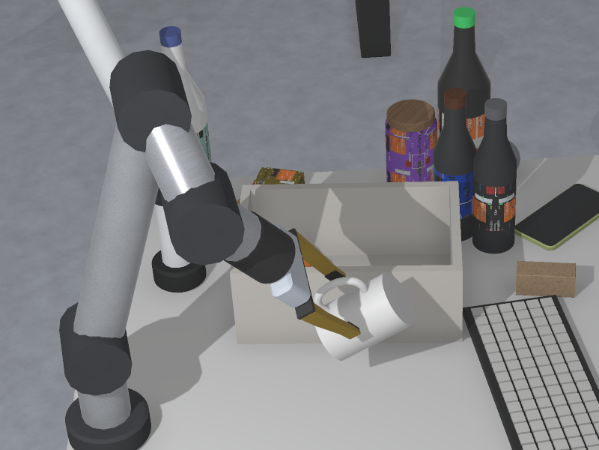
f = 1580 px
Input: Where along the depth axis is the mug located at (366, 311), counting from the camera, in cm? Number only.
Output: 194
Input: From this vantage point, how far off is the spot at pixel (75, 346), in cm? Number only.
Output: 187
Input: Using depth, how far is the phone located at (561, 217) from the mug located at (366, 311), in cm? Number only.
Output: 47
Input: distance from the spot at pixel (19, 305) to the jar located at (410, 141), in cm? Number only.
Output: 169
